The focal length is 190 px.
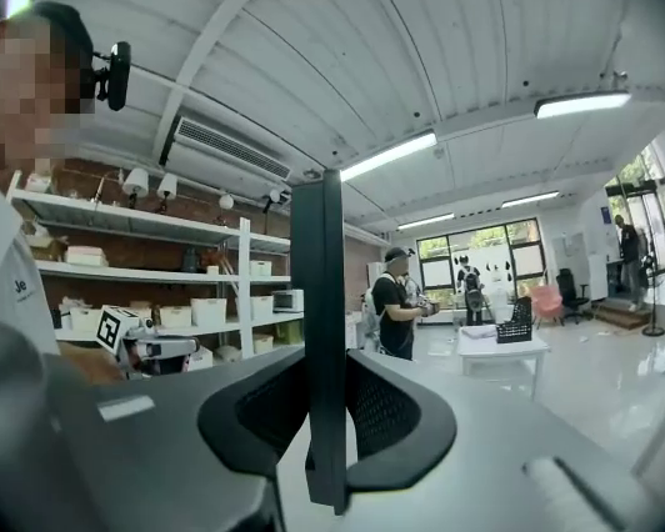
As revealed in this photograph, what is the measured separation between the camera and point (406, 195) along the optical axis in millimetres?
3326

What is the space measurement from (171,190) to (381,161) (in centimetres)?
195.3

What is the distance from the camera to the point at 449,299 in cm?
486.1

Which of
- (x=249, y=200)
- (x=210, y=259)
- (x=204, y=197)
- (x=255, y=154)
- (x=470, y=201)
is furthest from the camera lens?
(x=470, y=201)

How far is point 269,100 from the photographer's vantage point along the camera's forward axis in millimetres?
1286

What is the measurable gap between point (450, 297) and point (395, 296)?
440.5 cm

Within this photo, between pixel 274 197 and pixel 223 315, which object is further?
pixel 274 197

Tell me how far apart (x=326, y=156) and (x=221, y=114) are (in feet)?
4.256

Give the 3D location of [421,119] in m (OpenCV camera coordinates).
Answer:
(0.935, -1.519, 1.542)

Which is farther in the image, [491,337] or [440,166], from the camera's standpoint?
[440,166]

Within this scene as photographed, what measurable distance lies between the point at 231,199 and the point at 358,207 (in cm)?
274.9

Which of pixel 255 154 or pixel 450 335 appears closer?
pixel 255 154

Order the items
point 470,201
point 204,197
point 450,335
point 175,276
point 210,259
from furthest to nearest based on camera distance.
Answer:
point 450,335 → point 470,201 → point 204,197 → point 210,259 → point 175,276

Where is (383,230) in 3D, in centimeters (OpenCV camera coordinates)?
(147.8, -103.5, 534.0)

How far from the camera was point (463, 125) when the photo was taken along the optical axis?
138.3 cm

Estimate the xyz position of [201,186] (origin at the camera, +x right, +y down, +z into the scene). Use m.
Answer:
(-1.521, -0.911, 1.831)

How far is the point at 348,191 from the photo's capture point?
313.7cm

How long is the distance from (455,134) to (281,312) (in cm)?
274.6

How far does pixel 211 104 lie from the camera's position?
40.07 inches

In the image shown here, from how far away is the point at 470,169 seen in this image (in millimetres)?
2373

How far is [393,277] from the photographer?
1664 millimetres

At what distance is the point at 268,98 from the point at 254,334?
2568mm

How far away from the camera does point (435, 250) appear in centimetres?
503.6
